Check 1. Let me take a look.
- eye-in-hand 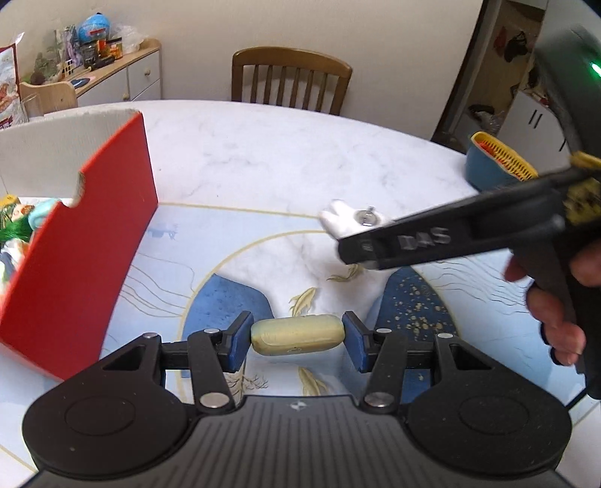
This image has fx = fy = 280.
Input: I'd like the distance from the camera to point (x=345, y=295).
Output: 24.2 cm
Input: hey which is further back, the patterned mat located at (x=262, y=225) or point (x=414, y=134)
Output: point (x=414, y=134)
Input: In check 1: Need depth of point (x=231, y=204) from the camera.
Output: 29.2 cm
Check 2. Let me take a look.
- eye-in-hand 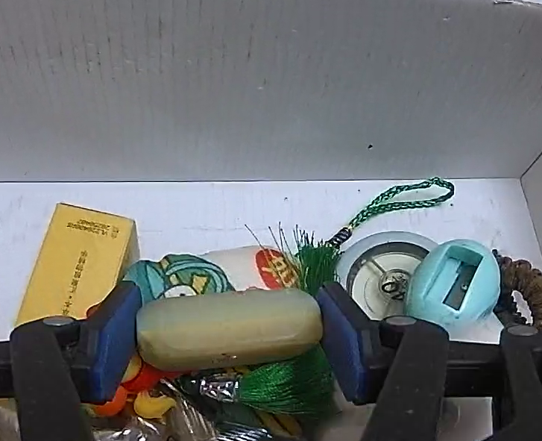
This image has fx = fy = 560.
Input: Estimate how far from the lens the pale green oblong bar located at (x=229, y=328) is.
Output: 14.8 cm
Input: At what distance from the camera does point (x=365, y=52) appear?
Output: 18.7 cm
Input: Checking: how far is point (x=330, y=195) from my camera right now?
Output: 25.1 cm
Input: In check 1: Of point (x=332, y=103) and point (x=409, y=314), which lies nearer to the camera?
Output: point (x=409, y=314)
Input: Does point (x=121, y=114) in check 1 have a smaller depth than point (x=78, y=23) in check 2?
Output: no
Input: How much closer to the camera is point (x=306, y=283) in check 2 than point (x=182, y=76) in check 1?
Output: 74.7 cm
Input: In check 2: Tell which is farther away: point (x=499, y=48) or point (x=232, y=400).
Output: point (x=499, y=48)
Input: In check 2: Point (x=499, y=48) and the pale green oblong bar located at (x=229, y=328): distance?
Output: 13.8 cm
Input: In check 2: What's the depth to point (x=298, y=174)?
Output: 24.6 cm
